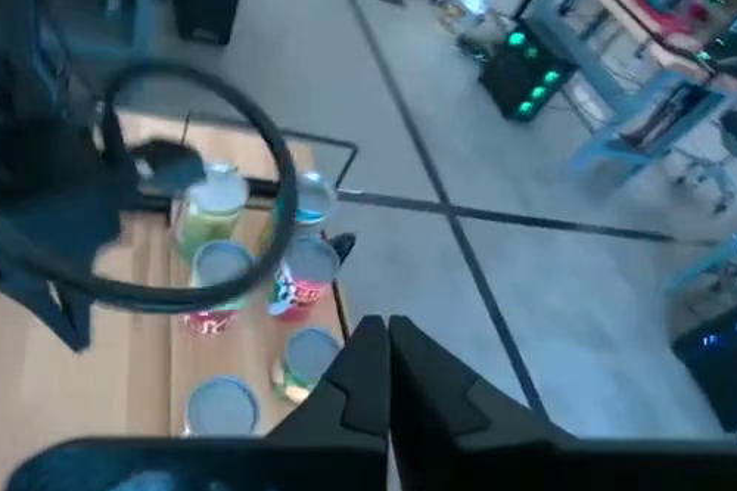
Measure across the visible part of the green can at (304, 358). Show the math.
Real size ≈ 8.2 cm
Endpoints: (279, 395), (324, 330)
Size in the image = √((324 - 279)² + (395 - 330)²) = 79 px
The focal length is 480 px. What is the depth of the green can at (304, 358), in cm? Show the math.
Distance = focal length · real size / size in the image = 480 · 8.2 / 79 = 49.8 cm
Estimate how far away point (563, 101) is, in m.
4.023
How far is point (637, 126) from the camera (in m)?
3.421
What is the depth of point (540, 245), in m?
2.622
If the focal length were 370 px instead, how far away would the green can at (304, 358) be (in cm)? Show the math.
Distance = focal length · real size / size in the image = 370 · 8.2 / 79 = 38.4 cm
